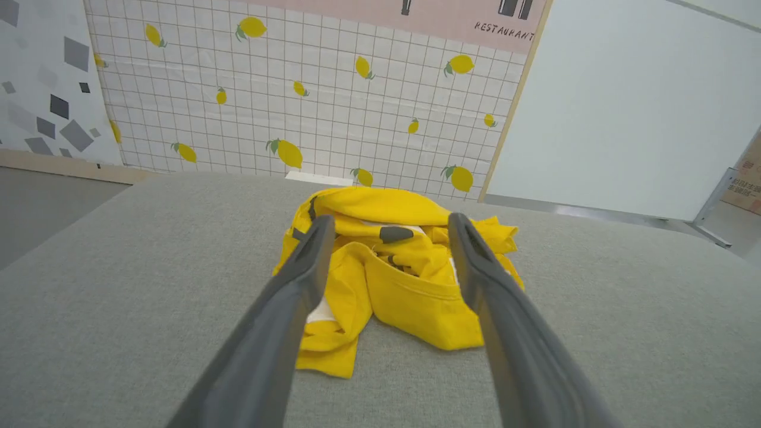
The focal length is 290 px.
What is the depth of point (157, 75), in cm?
81.6
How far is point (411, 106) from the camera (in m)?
0.873
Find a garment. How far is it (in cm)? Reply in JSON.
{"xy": [392, 278], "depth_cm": 22.4}
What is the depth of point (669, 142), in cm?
111.1
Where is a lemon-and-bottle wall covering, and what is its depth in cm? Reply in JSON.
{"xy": [355, 90], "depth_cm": 84.9}
